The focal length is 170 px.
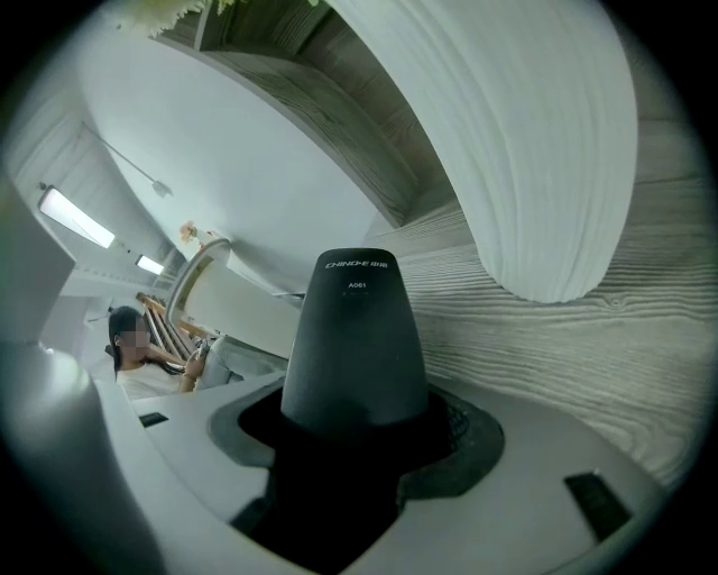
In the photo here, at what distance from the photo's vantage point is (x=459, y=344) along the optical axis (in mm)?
90

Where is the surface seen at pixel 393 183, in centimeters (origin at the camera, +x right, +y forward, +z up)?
(4.9, 20.2, 14.0)

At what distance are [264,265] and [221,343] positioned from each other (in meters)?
0.595

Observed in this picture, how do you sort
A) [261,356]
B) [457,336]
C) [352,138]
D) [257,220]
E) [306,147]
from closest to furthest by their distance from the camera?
1. [457,336]
2. [352,138]
3. [306,147]
4. [257,220]
5. [261,356]

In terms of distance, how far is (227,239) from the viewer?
817mm

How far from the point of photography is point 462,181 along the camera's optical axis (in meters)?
0.060

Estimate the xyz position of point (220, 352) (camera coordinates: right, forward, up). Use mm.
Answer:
(-644, 645, -303)

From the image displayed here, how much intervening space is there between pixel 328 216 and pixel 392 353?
1.454ft

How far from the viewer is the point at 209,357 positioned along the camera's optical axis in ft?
2.024

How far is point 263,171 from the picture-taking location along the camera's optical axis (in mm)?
355

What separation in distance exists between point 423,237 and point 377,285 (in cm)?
10.4

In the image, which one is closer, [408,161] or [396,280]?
[396,280]

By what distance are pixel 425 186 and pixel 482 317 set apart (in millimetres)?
211

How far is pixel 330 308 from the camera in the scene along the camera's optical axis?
0.285 ft

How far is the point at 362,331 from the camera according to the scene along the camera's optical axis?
8.1 cm

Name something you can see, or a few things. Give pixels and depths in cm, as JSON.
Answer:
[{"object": "black telephone", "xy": [357, 337], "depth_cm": 7.9}]

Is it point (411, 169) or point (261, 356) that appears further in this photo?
point (261, 356)

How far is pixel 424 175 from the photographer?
0.236 m
